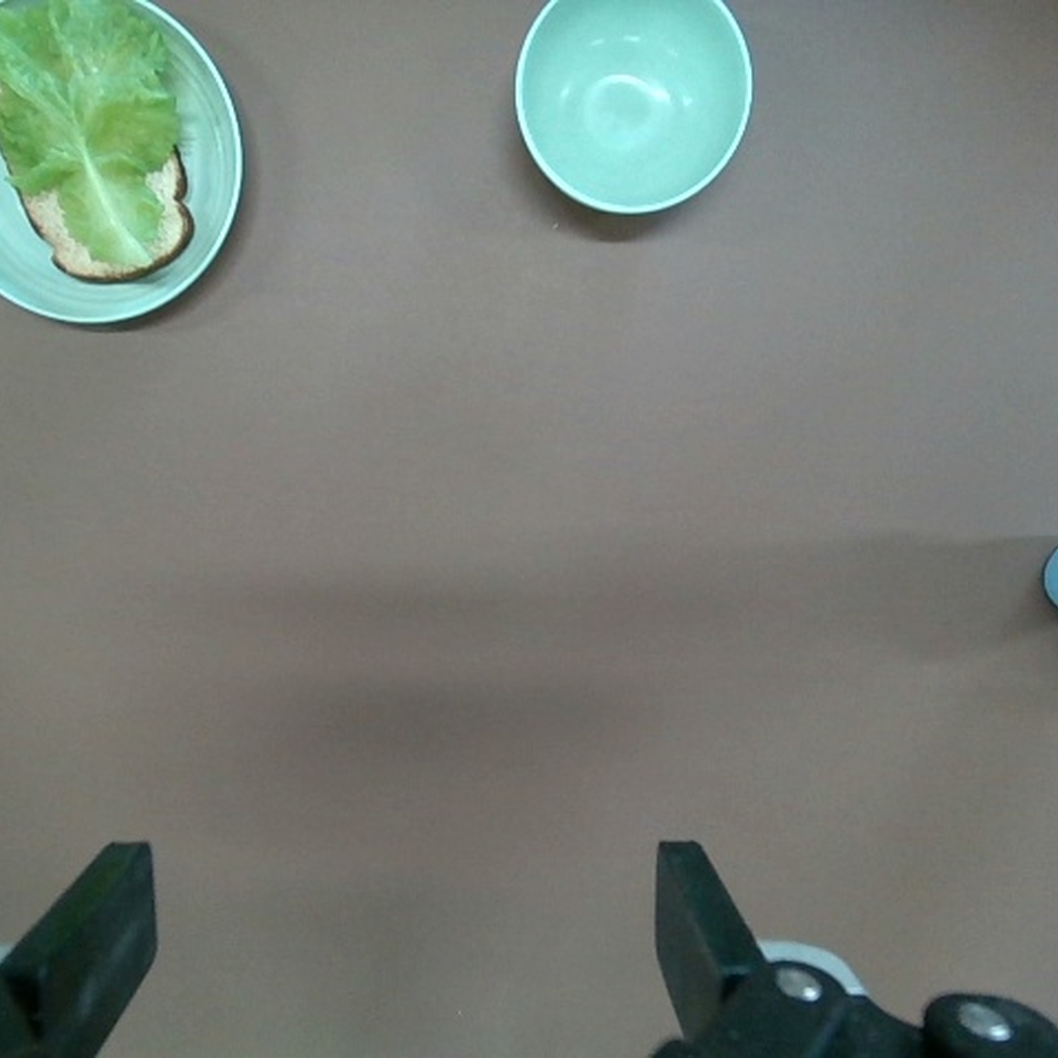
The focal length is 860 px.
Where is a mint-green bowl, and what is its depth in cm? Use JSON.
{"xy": [633, 87], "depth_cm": 52.2}
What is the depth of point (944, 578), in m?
0.583
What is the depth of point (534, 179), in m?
0.544
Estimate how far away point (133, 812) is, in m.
0.620
